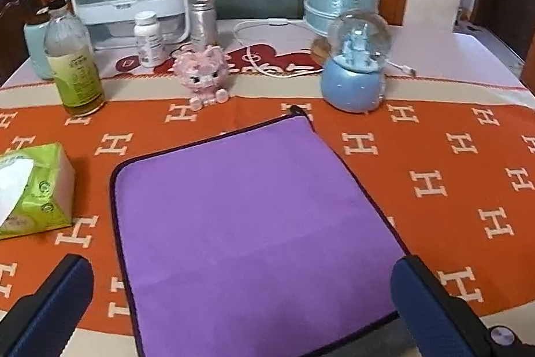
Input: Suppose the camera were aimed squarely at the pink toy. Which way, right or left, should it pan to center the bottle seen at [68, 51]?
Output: left
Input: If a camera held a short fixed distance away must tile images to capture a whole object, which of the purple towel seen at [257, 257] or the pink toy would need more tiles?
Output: the purple towel
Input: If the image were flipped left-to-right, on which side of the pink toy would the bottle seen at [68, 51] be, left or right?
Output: right
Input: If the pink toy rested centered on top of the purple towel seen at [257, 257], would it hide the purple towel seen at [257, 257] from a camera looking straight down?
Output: no
